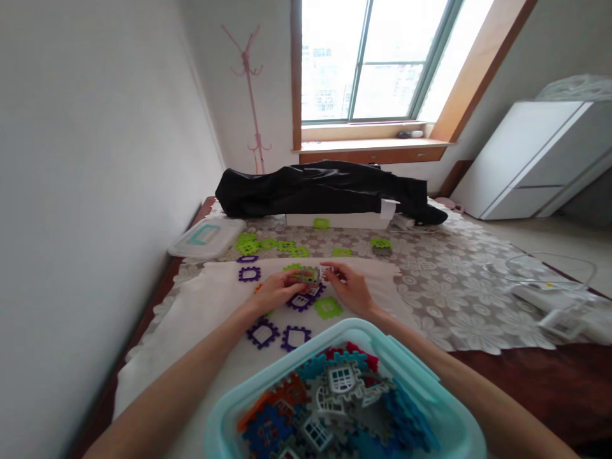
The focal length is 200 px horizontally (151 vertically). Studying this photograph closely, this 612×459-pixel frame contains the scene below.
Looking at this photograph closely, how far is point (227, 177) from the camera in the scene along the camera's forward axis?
68.5 centimetres

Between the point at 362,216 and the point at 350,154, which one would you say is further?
the point at 350,154

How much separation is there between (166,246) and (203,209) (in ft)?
1.044

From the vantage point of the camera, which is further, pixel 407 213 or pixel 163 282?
pixel 407 213

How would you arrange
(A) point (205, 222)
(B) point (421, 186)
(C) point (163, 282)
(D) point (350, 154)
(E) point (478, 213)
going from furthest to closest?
(E) point (478, 213) > (D) point (350, 154) > (A) point (205, 222) > (B) point (421, 186) > (C) point (163, 282)

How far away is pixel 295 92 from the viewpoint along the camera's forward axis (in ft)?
4.609

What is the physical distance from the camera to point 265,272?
0.516 meters

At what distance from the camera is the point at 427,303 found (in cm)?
47.5

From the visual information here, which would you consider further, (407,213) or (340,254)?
(407,213)

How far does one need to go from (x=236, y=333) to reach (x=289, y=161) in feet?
5.815

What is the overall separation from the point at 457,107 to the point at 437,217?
2015 mm

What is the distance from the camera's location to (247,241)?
2.089 ft

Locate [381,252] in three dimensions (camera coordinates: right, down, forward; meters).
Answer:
(0.219, 0.088, 0.615)

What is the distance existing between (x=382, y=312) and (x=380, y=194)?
17.03 inches

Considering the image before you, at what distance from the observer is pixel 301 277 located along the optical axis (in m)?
0.452

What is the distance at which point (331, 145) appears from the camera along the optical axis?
2.003 m

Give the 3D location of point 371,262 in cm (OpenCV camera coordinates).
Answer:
(17.8, 12.0, 57.3)

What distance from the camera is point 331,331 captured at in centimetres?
28.8

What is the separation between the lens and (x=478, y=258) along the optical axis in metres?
0.612

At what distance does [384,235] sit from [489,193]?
7.086 ft

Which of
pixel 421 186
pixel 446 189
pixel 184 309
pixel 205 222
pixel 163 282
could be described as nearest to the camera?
pixel 184 309

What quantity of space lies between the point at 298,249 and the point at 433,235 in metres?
0.453

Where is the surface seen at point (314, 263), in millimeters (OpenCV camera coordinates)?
(20, 119, 538)
